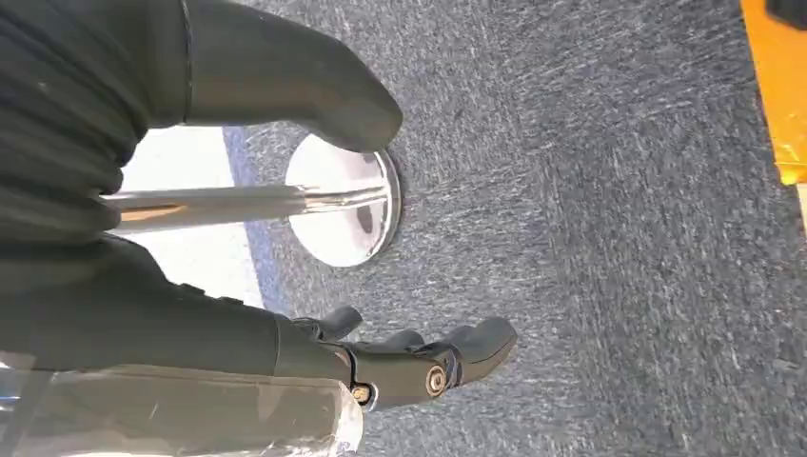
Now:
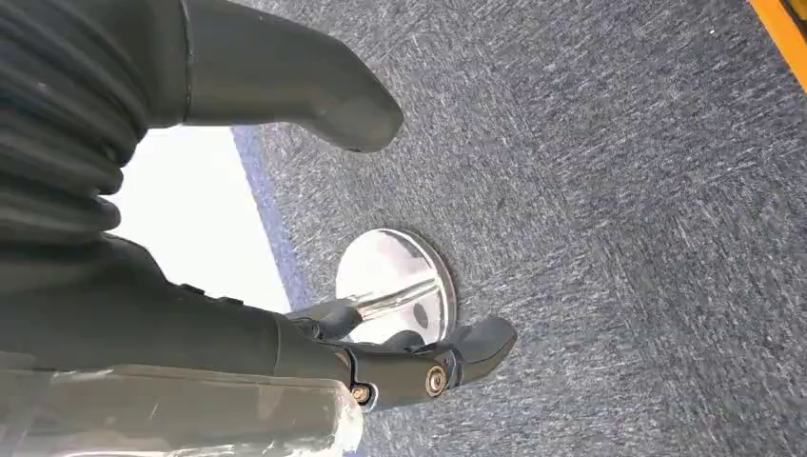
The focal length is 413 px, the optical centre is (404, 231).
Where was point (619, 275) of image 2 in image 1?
[552, 196]
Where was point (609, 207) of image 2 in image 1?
[557, 129]
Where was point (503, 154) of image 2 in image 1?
[469, 65]
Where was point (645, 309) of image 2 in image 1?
[568, 230]
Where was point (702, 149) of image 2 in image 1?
[650, 83]
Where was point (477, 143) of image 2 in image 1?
[445, 49]
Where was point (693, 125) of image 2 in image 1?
[647, 58]
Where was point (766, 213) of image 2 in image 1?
[688, 152]
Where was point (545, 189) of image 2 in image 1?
[502, 105]
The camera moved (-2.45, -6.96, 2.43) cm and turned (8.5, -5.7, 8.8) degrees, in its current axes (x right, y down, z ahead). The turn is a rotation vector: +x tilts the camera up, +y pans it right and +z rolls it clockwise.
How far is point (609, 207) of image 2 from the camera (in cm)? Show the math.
Same point in image 1: (557, 129)
Lens distortion: small
Without the rotation = (557, 129) rotated by (-8.5, 5.7, -8.8) degrees = (587, 164)
Disparity in y = 164 - 207 = -43 px
Pixels from centre = 164 - 231 = -67 px
Depth = (focal length * move down - pixels from centre * move ahead) / disparity = (413 * (-6.96) - (-67) * 2.43) / (-43) = (-2874.48 - (-162.81)) / (-43) = -2711.67 / (-43) = 63.1 cm
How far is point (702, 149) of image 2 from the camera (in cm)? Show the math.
Same point in image 1: (650, 83)
Lens distortion: small
Without the rotation = (650, 83) rotated by (-8.5, 5.7, -8.8) degrees = (673, 103)
Disparity in y = 103 - 149 = -46 px
Pixels from centre = 103 - 231 = -128 px
Depth = (focal length * move down - pixels from centre * move ahead) / disparity = (413 * (-6.96) - (-128) * 2.43) / (-46) = (-2874.48 - (-311.04)) / (-46) = -2563.44 / (-46) = 55.7 cm
